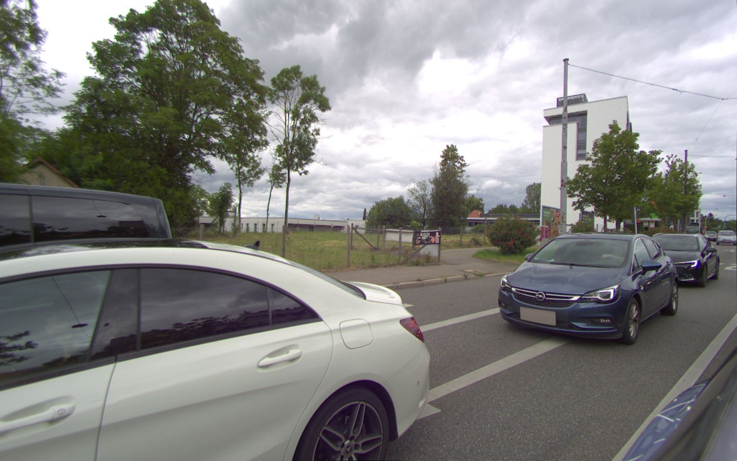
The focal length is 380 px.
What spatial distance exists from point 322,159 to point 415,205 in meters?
28.9

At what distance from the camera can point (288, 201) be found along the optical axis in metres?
33.3

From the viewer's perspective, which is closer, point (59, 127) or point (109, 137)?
point (59, 127)

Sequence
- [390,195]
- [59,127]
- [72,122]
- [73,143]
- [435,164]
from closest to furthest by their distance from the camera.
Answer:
[59,127]
[73,143]
[72,122]
[390,195]
[435,164]

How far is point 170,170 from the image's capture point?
2460cm

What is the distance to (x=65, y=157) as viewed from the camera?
19.9m

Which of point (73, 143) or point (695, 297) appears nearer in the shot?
point (695, 297)

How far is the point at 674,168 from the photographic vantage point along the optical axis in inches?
1737

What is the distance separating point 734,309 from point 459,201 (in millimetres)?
53995

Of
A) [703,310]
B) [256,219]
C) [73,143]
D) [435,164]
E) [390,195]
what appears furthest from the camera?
[256,219]

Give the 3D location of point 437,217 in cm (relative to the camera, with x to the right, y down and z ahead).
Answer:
(1152, -125, 5961)

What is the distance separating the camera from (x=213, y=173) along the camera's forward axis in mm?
24134

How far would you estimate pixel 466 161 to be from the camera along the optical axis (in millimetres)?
67209

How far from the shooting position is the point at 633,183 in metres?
25.3

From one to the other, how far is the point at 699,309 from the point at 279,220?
57.0 m

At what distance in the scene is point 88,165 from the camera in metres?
19.4

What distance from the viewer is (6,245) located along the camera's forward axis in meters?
1.53

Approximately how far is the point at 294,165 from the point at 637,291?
2920 centimetres

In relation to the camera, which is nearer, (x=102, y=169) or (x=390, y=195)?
(x=102, y=169)

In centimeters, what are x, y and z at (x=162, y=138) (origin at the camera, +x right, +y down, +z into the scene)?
(-1292, -542, 2443)

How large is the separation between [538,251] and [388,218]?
49338mm

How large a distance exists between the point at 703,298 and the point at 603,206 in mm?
21176

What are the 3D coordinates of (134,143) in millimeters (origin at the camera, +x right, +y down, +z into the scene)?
(-13494, -4705, 22474)
